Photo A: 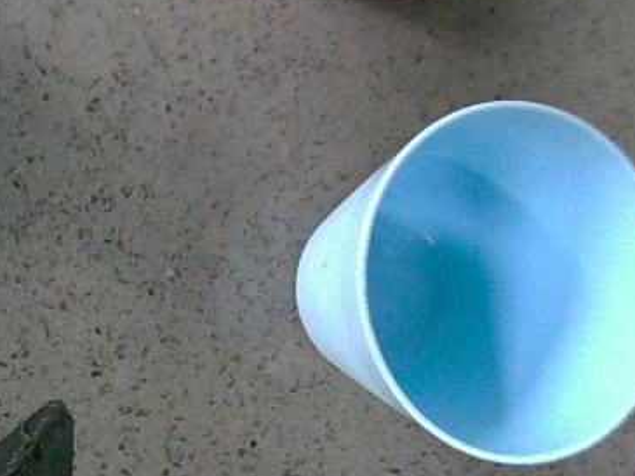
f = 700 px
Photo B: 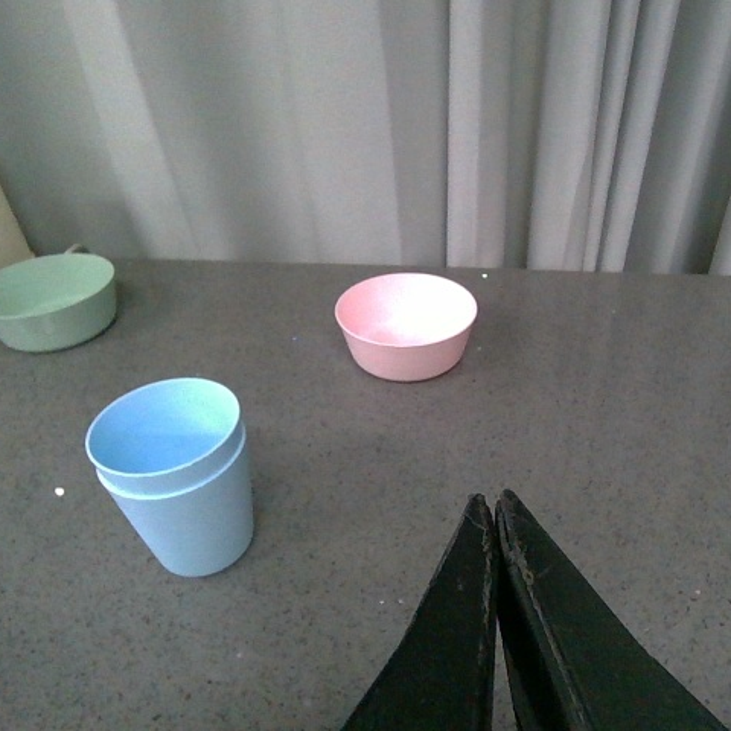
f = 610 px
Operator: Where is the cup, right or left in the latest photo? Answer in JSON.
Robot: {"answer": "left"}
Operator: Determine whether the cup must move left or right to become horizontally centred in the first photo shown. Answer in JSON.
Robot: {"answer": "left"}
